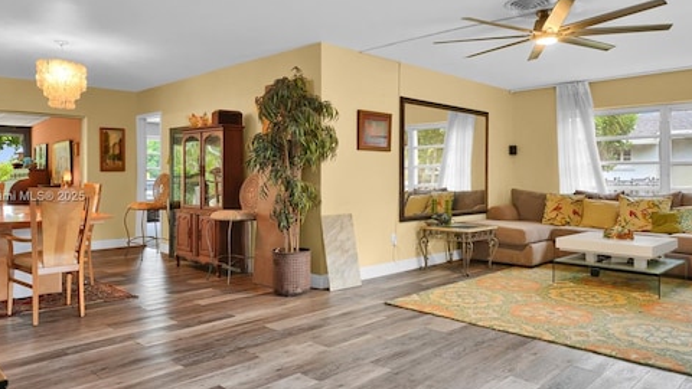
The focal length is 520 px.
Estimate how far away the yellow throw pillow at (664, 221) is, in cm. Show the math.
Endpoints: (651, 222), (679, 222)
Real size ≈ 32.9 cm
Apparent size = 679 - 651 = 28 px
Distance = focal length · real size / apparent size = 520 · 32.9 / 28 = 611.0 cm
